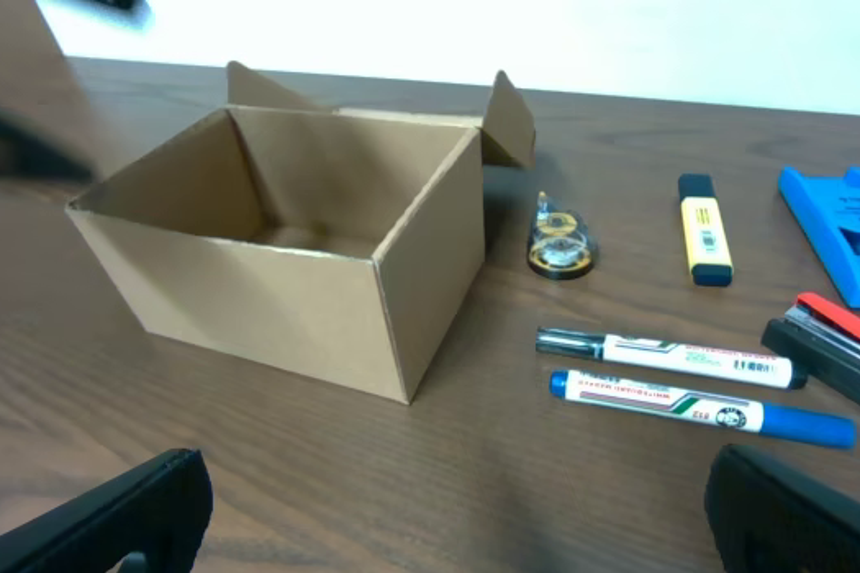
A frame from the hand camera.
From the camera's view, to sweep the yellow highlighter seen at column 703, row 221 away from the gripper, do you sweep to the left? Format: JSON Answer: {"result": "no"}
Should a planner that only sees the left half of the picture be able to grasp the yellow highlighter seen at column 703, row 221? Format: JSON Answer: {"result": "no"}
